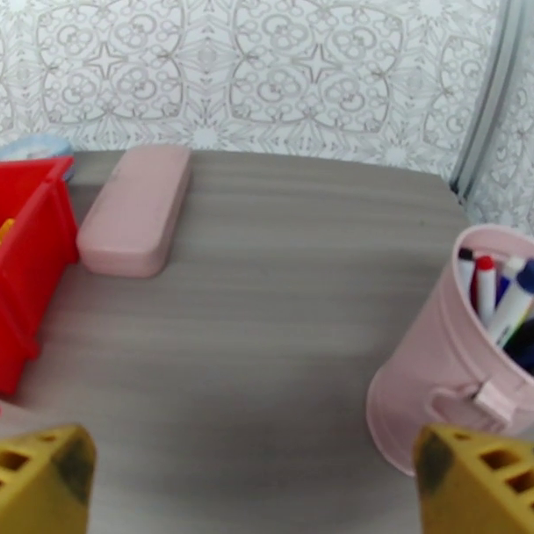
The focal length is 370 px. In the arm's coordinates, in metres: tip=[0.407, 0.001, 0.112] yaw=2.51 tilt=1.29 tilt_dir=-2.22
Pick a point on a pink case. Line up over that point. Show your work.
Pink case: at (134, 211)
Spot straight below the gripper: (253, 506)
Offset right in the image ≈ -0.095 m
Offset up in the image ≈ 0.197 m
Image right, in the arm's axes = (cos(yaw), sin(yaw)) = (cos(2.51), sin(2.51)) = (-0.807, 0.590)
Image up, in the arm's axes = (-sin(yaw), cos(yaw)) = (-0.590, -0.807)
Move = offset right · image right + offset up · image up = -0.095 · (-0.807, 0.590) + 0.197 · (-0.590, -0.807) = (-0.040, -0.215) m
Target = tip + move = (0.407, 0.001) + (-0.040, -0.215) = (0.367, -0.214) m
Distance to move = √((-0.040)² + (-0.215)²) = 0.219 m
Already lined up (within 0.02 m)? 0.219 ≥ 0.02, so no
